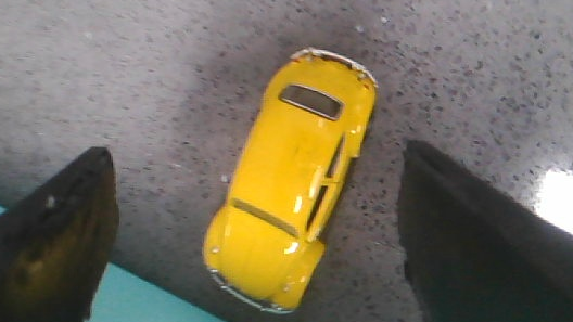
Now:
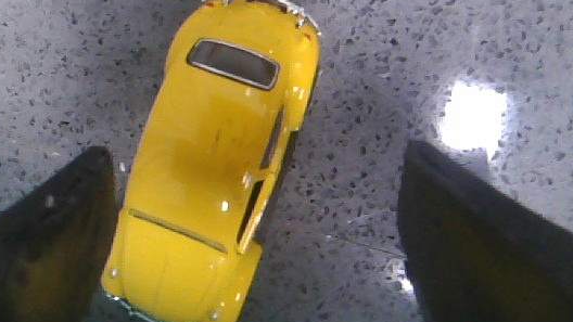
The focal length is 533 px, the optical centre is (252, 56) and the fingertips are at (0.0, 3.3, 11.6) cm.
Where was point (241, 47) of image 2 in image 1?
[317, 90]
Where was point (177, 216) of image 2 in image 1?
[264, 207]
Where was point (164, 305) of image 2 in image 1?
[249, 277]
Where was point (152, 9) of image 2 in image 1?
[255, 64]
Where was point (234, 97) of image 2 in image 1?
[310, 123]
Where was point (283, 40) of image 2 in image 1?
[348, 88]
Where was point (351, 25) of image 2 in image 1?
[401, 81]
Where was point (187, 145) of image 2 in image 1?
[274, 156]
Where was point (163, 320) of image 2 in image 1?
[246, 292]
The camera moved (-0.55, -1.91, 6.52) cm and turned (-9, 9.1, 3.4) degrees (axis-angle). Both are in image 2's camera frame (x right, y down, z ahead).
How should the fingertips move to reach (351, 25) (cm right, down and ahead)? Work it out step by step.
Same point in image 1: (401, 81)
Lens distortion: small
With the camera's turn undone = (401, 81) rotated by (9, -9.1, -3.4) degrees = (312, -9)
Disparity in x = 312 - 351 = -39 px
Pixels from centre = 312 - 252 = 60 px
Depth = (focal length * move right - pixels from centre * move ahead) / disparity = (533 * (-0.55) - 60 * 6.52) / (-39) = (-293.15 - 391.2) / (-39) = -684.35 / (-39) = 17.5 cm
Right of the camera = (x - centre x) * depth / focal length = (351 - 252) * 17.5 / 533 = 3.3 cm
Down from the camera = (y - centre y) * depth / focal length = (25 - 56) * 17.5 / 533 = -1.0 cm
From the fingertips = (right, down, depth) - fingertips = (3.3, -1.0, 17.5) - (0.0, 3.3, 11.6) = (3.3, -4.3, 5.9) cm
Between the fingers? no
